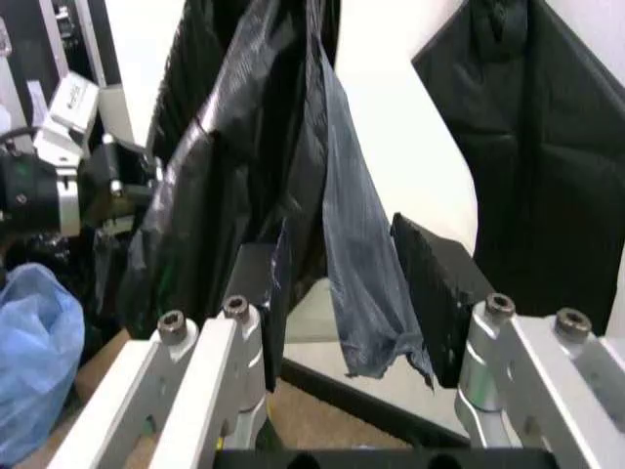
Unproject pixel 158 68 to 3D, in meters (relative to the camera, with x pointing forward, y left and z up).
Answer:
(0.666, 0.316, 0.265)

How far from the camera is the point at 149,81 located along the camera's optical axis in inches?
27.17

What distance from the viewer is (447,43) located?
37.8cm

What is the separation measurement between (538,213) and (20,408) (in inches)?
35.75

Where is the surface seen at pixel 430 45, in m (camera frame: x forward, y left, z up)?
(0.390, -0.151, 0.177)

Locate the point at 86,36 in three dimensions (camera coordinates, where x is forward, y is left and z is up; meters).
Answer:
(1.318, 0.931, 0.627)

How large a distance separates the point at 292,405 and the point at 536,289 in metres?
0.503

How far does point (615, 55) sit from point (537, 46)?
77 mm

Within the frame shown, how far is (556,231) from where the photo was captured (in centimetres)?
35.4

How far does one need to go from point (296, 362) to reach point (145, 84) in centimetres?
57.5

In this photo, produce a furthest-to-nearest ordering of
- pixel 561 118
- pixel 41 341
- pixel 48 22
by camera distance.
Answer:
pixel 48 22, pixel 41 341, pixel 561 118

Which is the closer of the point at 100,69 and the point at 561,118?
the point at 561,118

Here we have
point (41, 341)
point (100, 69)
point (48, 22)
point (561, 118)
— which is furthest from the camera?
point (100, 69)

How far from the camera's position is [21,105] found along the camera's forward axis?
0.987 metres

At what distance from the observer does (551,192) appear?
350 millimetres

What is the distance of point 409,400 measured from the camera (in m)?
0.588

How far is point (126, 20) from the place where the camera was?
26.48 inches

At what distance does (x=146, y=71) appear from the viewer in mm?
685

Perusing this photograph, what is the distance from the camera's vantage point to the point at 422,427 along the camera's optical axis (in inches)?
22.84

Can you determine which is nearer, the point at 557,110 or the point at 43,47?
the point at 557,110

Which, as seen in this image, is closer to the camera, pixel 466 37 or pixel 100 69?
pixel 466 37

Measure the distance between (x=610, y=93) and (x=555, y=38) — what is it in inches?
2.55

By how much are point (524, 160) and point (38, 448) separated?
942mm
